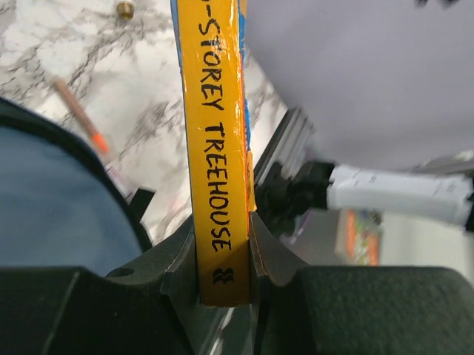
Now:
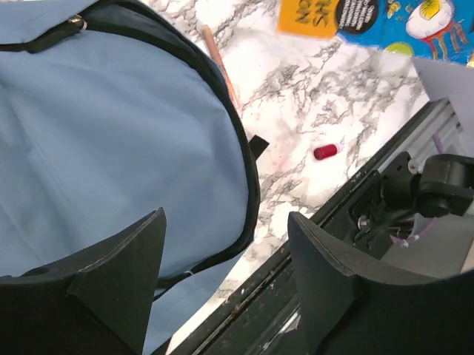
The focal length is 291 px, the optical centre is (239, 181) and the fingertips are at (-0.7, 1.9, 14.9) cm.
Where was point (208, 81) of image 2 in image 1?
[75, 155]
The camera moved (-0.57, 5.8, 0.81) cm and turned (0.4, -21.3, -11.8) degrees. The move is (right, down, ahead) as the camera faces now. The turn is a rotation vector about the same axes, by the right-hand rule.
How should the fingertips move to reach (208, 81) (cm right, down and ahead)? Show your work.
In image 1: (75, 155)
Lens distortion: small
With the camera's turn undone = (75, 155) rotated by (-0.4, 21.3, 11.8) degrees = (204, 141)
Shift in y = 141 - 81 = 60 px
Pixels from centre = 141 - 181 = -40 px
Depth = (focal length × move down - pixels from centre × move ahead) / shift = (291 × 5.8 - (-40) × 0.81) / 60 = (1687.8 - (-32.4)) / 60 = 1720.2 / 60 = 28.7 cm
Right of the camera = (x - centre x) × depth / focal length = (208 - 239) × 28.7 / 291 = -3.1 cm
Down from the camera = (y - centre y) × depth / focal length = (81 - 181) × 28.7 / 291 = -9.9 cm
From the fingertips = (right, down, depth) - fingertips = (-3.1, -9.9, 28.7) - (-0.7, 1.9, 14.9) = (-2.4, -11.8, 13.8) cm
Between the fingers? no
